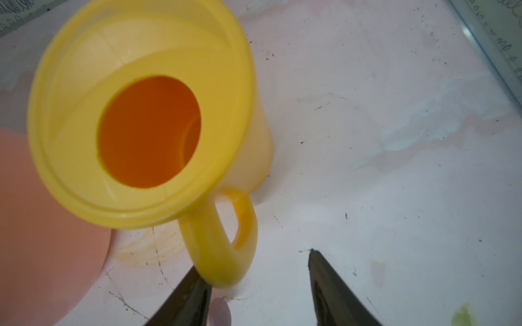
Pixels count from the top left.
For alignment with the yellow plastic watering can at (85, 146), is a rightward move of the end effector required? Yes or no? no
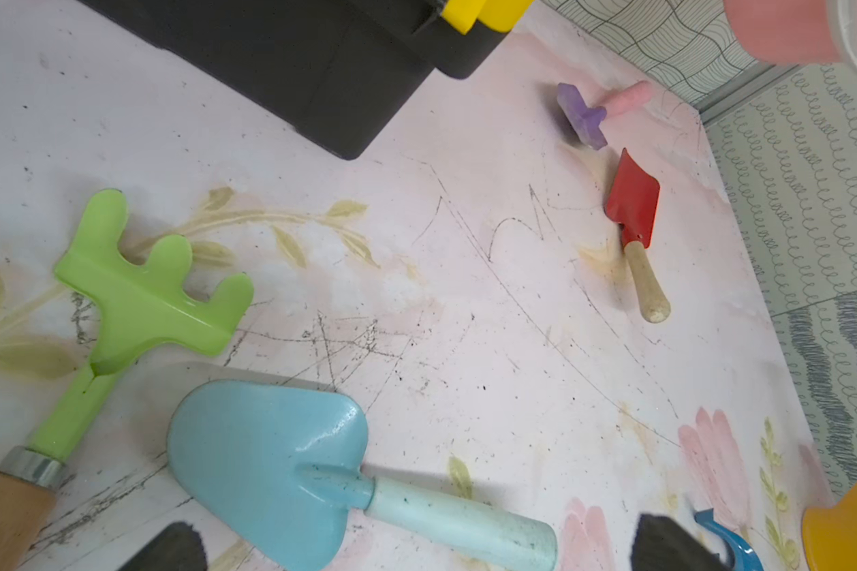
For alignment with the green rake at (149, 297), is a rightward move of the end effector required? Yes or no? no
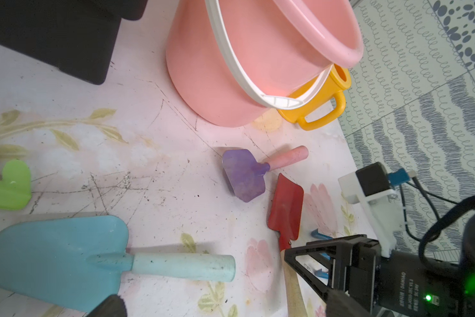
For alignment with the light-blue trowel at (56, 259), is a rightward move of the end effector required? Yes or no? no
